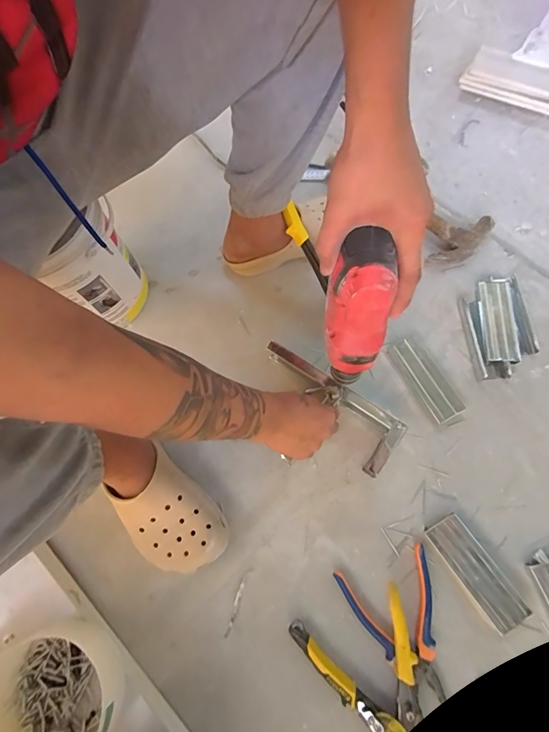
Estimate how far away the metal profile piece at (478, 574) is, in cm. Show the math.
Edge pixels: (440, 520), (516, 626)
Real span: about 17.1 cm
Span in the image = sqrt((516 - 440)^2 + (626 - 520)^2) = 130 px
Focal length: about 360 px
Depth = focal length * real span / span in the image = 360 * 17.1 / 130 = 47.4 cm
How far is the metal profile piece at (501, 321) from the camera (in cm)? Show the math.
Edge pixels: (492, 278), (505, 363)
Real span: about 14.1 cm
Span in the image = sqrt((505 - 492)^2 + (363 - 278)^2) = 86 px
Depth = focal length * real span / span in the image = 360 * 14.1 / 86 = 59.0 cm
